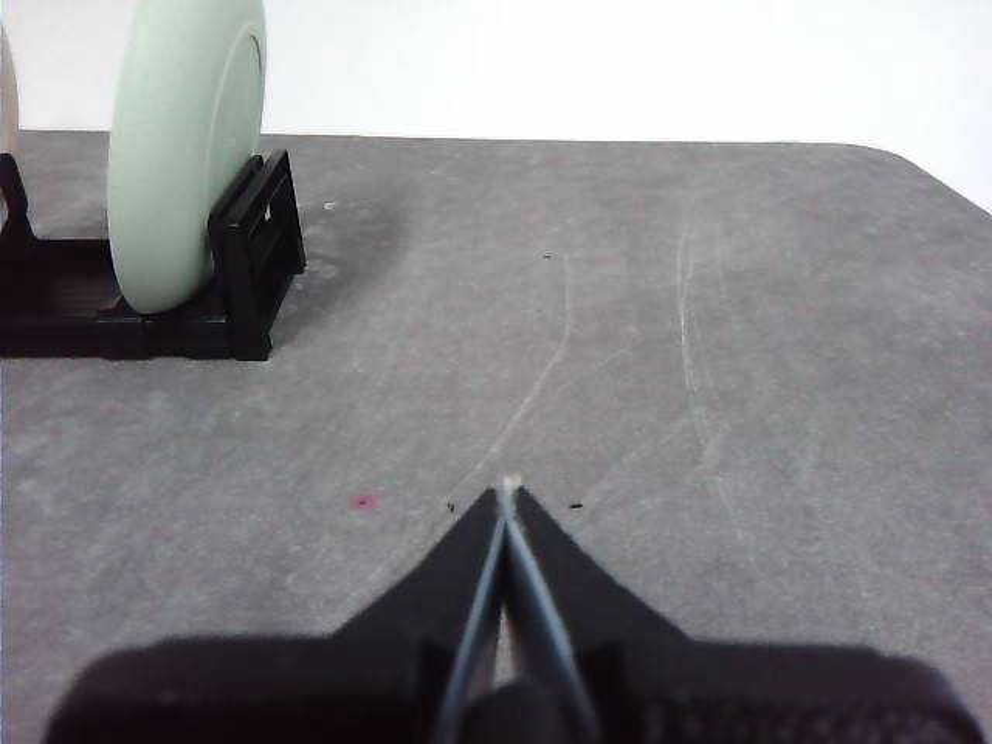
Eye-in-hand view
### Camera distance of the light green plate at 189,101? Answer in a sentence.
I'd say 294 mm.

